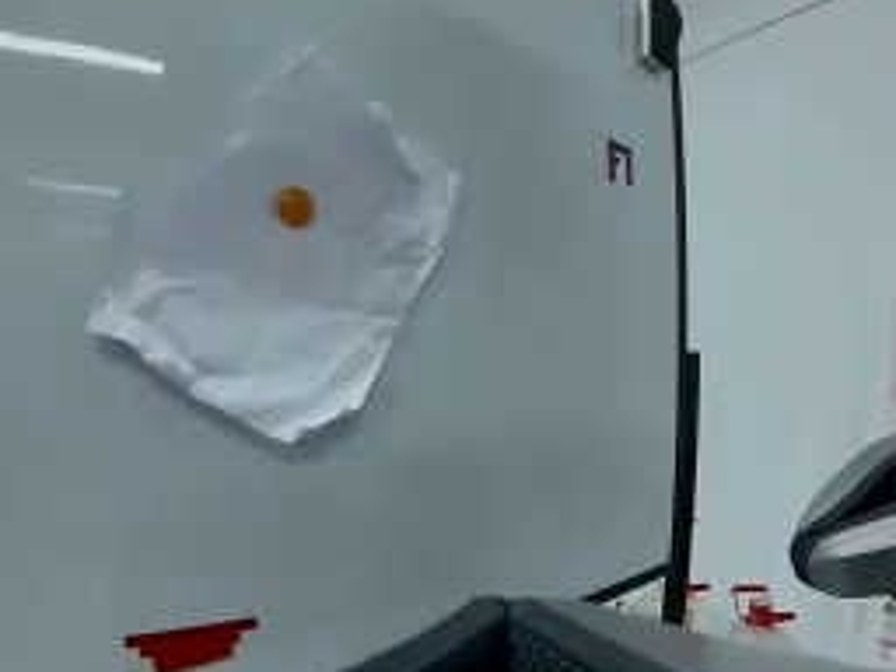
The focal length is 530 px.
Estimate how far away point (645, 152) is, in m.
0.71
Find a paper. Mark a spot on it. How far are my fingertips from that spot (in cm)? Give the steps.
Where the fingertips would meet: at (539, 587), depth ≈ 11.0 cm
Paper: at (274, 302), depth ≈ 39.7 cm
Ahead = object depth − fingertip depth = 39.7 − 11.0 = 28.7 cm
Right of the fingertips ≈ -18.8 cm
Down from the fingertips ≈ -8.7 cm
Distance = √(ahead² + right² + down²) = √(28.7² + (-18.8)² + (-8.7)²) = 35.4 cm
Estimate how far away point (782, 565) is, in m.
1.23
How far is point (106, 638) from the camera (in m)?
0.32
